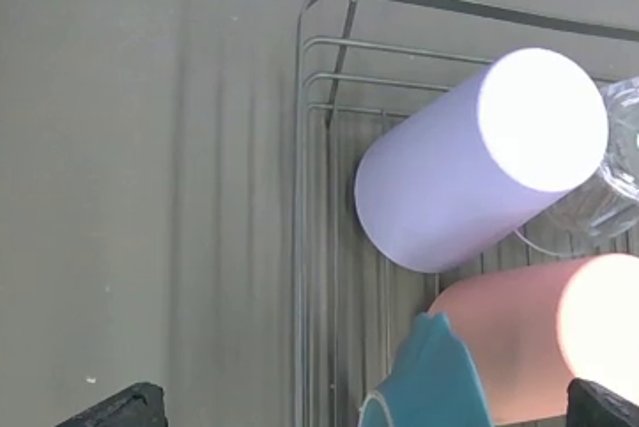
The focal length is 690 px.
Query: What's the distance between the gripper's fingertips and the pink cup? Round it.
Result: approximately 16 cm
